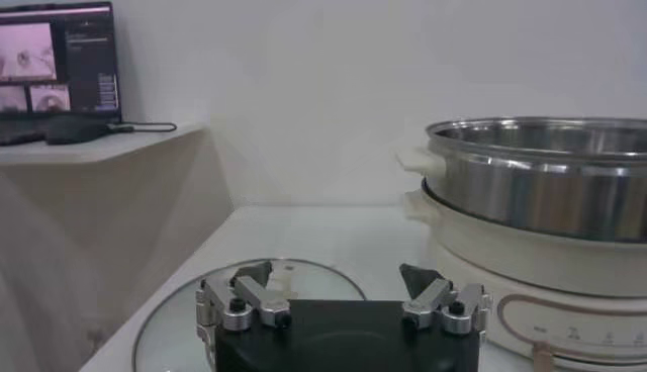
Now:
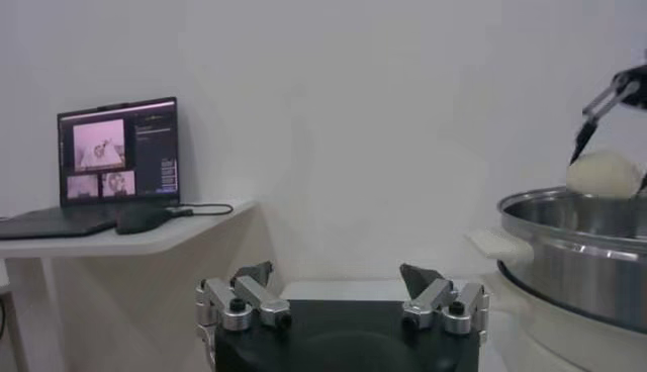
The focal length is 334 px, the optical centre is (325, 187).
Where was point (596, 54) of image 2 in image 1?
out of view
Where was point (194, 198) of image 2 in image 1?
[137, 118]
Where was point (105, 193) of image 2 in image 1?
[35, 108]
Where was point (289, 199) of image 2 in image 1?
[239, 124]
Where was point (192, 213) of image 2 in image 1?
[133, 130]
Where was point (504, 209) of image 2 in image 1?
[433, 132]
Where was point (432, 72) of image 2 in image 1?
out of view
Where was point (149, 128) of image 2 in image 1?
[82, 37]
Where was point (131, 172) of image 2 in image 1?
[65, 85]
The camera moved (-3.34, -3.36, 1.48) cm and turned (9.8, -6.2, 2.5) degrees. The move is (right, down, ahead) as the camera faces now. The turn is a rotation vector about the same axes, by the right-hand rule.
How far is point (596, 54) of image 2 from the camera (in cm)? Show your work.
In image 1: out of view, so can't triangulate
Depth by eye ≈ 62.8 cm
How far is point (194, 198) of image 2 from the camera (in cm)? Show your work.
In image 1: (137, 118)
Lens distortion: small
Without the rotation = (137, 118) rotated by (-9.8, 6.2, -2.5) degrees = (183, 185)
Parallax in y = 185 − 198 = -13 px
Pixels from centre = 185 − 187 = -2 px
Depth = (focal length × move down − pixels from centre × move ahead) ÷ parallax = (334 × (-3.36) − (-2) × 1.48) ÷ (-13) = (-1122.24 − (-2.96)) ÷ (-13) = -1119.28 ÷ (-13) = 86.1 cm
